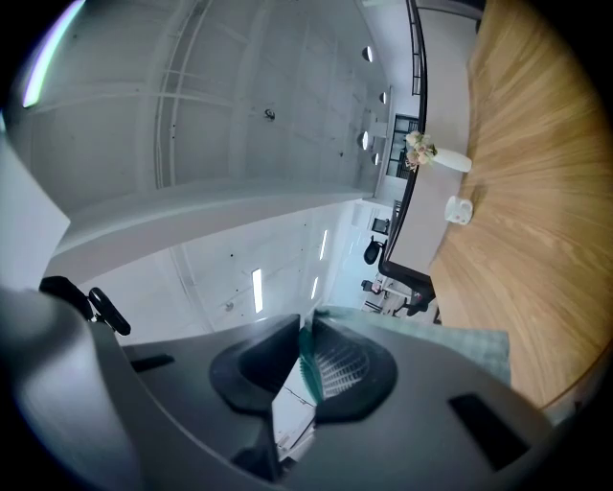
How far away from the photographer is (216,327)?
2.946m

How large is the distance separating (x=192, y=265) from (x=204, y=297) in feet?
2.684

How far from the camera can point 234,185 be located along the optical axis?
90.42 inches

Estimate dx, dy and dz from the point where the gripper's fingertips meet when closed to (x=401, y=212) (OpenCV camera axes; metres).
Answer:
(0.541, -0.226, 0.604)

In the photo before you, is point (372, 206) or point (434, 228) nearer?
point (434, 228)

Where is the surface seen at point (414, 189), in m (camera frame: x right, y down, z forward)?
(0.554, -0.277, 0.613)

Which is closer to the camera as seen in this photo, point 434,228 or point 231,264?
point 434,228

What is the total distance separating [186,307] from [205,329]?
2.988 ft

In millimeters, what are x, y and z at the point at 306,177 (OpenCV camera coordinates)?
(0, -1796, 3755)

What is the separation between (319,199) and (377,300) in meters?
4.414

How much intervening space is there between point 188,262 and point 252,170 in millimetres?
2022

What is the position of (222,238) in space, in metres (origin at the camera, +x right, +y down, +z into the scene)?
(-1.610, -0.100, 2.567)

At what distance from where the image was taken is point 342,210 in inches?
210.01

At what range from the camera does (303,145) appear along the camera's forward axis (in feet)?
10.410

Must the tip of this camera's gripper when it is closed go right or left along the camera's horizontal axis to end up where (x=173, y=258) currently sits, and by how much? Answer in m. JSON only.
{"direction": "left", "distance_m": 2.051}

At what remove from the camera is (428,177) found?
0.554 m

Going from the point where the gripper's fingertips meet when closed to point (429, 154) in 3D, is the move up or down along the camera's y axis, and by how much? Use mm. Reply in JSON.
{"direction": "up", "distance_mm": 417}

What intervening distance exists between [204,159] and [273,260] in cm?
296.9

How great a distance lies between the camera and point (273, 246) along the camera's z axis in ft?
12.799

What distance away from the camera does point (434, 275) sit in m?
0.566

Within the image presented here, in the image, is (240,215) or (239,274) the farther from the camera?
(239,274)

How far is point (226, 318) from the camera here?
3164 mm

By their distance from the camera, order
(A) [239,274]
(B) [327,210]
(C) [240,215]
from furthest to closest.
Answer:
(B) [327,210], (A) [239,274], (C) [240,215]

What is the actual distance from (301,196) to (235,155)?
4.832 feet

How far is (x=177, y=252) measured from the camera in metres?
1.813

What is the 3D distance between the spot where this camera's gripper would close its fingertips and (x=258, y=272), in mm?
2738

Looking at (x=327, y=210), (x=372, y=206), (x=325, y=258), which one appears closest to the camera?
(x=372, y=206)
